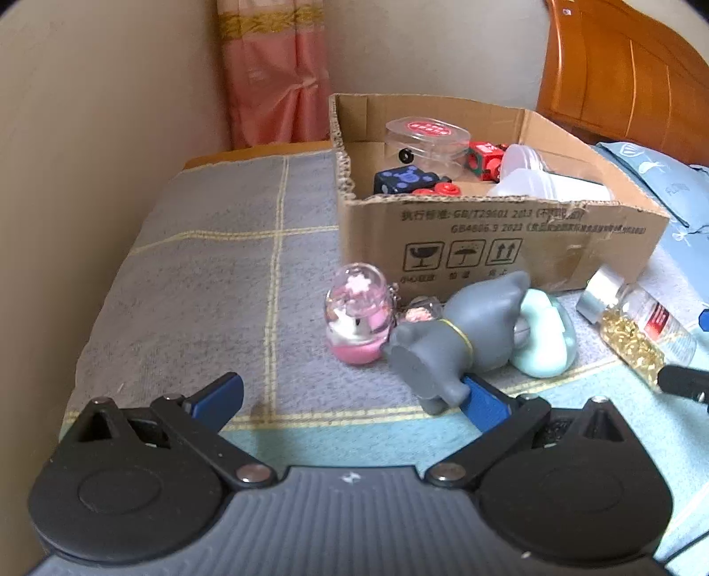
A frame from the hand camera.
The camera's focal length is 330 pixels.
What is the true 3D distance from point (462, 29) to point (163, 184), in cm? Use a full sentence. The distance separating point (462, 29) and point (163, 184) is roughly 92.4 cm.
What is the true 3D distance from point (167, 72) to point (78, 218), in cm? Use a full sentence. The distance separating point (167, 72) and point (78, 218) is roughly 29.0 cm.
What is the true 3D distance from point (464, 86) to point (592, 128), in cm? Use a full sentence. The distance separating point (464, 86) and point (592, 128) is roughly 43.7 cm.
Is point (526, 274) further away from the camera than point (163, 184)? No
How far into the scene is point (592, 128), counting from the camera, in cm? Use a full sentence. The camera sees point (592, 128) at a depth of 72.2 cm.
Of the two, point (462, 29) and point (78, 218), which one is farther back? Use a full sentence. As for point (462, 29) and point (78, 218), the farther away is point (462, 29).
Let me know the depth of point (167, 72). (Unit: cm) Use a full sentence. Point (167, 72) lies at roughly 34.7 cm from the camera.
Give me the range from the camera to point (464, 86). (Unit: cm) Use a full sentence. From where the picture was taken, point (464, 86) is about 83.6 cm away.
